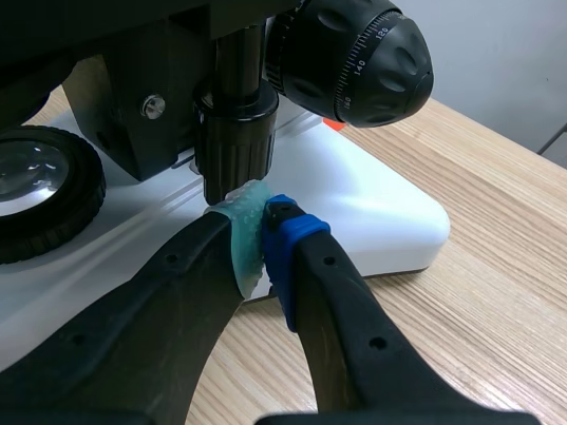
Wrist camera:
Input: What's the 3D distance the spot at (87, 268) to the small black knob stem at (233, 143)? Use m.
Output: 0.078 m.
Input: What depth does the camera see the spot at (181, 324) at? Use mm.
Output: 88 mm.
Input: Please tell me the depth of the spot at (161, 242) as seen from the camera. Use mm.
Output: 174 mm.
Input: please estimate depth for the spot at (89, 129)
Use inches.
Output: 7.3 in.
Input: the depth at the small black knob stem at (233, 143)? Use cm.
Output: 13.2 cm.
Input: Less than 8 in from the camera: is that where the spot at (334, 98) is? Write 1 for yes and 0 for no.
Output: 1
